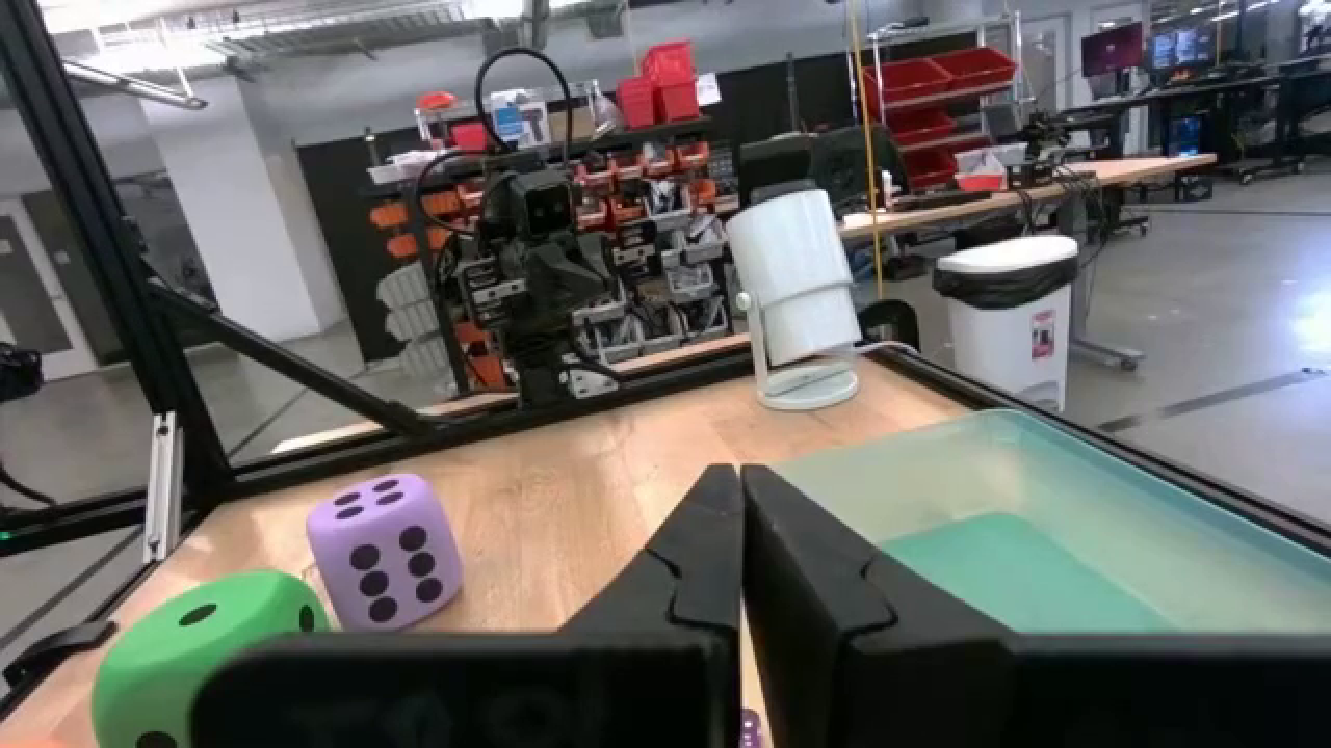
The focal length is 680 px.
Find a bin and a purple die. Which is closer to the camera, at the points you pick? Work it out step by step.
Bin: pixel (1005, 281), depth ≈ 208.1 cm
Purple die: pixel (381, 532), depth ≈ 41.3 cm
Depths: 41.3 < 208.1
Closer: purple die
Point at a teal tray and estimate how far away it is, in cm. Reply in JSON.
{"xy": [1074, 547], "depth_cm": 38.3}
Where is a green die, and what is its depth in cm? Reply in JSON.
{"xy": [252, 605], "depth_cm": 33.9}
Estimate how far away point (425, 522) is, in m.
0.427
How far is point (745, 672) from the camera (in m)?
0.341
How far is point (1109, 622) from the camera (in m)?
0.325
